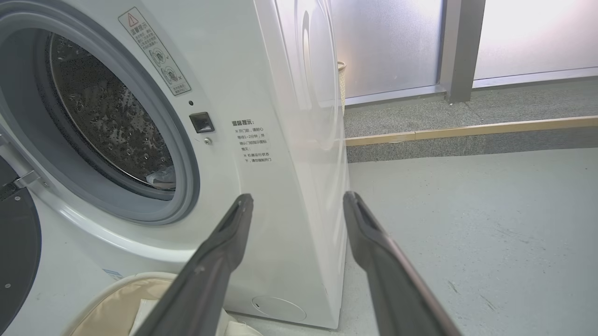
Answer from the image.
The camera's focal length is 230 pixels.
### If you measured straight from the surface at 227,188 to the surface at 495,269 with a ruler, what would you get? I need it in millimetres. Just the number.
604

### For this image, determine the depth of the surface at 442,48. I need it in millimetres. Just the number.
934

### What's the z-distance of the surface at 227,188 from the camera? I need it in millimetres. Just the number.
295

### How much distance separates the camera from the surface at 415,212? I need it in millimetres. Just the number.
678

